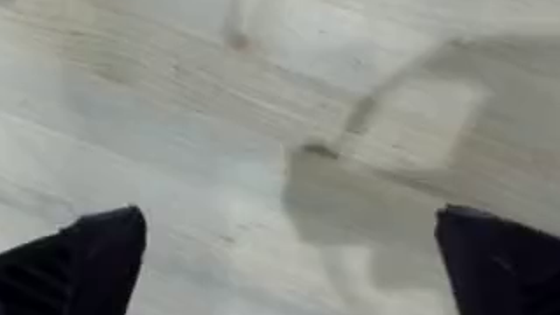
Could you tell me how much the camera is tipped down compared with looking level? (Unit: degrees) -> approx. 76°
